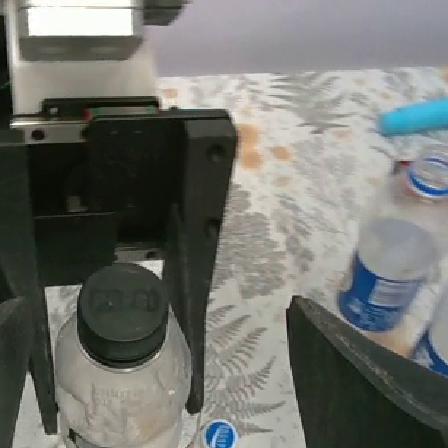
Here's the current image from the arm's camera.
Q: Pretend the robot grabs the blue bottle cap at (218, 438) and brings it to the black cap at (121, 299). Does the gripper carry it left or right in the frame?
A: left
Q: Is the black cap at (121, 299) narrow enough for fingers limited to a 0.01 meters opening?
A: no
Q: quick depth q: does the blue bottle cap at (218, 438) need to go farther from the cam or closer to the cam to get to the black cap at (121, 299)?
A: closer
Q: If the black cap at (121, 299) were slid to the blue bottle cap at (218, 438), which way would it move in the image, down or up?
A: down
